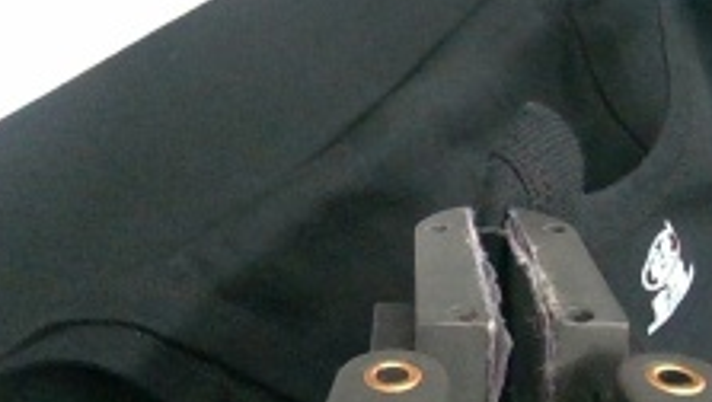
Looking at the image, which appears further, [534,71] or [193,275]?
[534,71]

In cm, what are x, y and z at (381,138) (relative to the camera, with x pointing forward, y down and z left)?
(23.5, -2.1, -0.9)

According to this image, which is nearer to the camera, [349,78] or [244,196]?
[244,196]

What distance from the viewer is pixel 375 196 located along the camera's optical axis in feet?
0.724

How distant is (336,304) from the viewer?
196mm

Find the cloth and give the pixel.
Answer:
(541, 151)

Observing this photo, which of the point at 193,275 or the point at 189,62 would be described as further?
the point at 189,62

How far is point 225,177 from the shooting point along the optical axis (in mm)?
213

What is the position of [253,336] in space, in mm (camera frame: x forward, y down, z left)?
(182, 35, 26)

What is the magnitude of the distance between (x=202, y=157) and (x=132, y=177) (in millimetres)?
21

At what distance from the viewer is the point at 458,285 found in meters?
0.092

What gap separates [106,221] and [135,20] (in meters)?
0.082

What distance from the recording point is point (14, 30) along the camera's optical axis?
228 mm

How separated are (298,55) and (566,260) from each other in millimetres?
169

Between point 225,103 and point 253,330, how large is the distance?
80 mm

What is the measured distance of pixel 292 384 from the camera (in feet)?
0.580

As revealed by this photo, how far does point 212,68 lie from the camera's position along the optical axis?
23.6cm

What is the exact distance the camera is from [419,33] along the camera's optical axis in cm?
27.2
